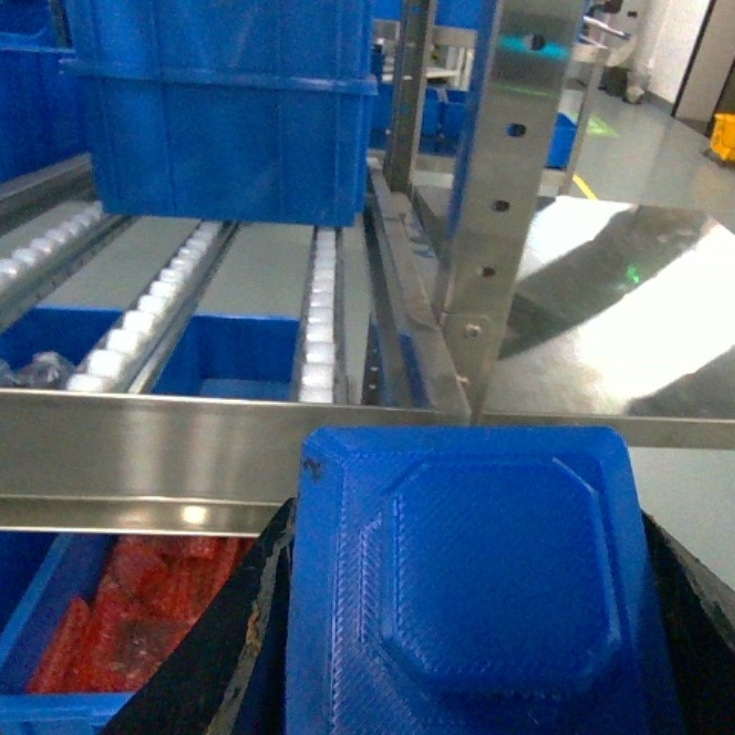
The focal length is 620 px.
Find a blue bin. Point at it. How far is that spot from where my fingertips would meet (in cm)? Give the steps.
Where the fingertips would meet: at (450, 521), depth ≈ 10.0 cm
Blue bin: at (230, 107), depth ≈ 69.3 cm
Forward = object depth − fingertip depth = 69.3 − 10.0 = 59.3 cm
Right of the fingertips ≈ -19.4 cm
Down from the fingertips ≈ -33.0 cm
Straight-line distance = √(forward² + right² + down²) = √(59.3² + (-19.4)² + (-33.0)²) = 70.6 cm
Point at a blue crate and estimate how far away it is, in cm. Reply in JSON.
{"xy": [475, 596], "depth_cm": 7.0}
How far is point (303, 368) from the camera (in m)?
0.451
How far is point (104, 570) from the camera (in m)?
0.864
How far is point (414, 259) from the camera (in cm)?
61.2
